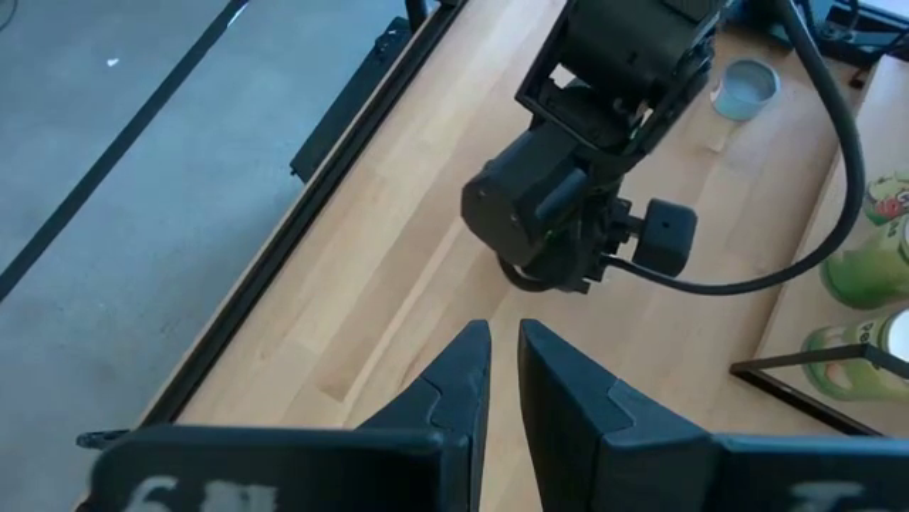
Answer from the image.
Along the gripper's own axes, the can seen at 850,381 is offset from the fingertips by 12.3 inches to the right, 6.6 inches down and 8.8 inches forward.
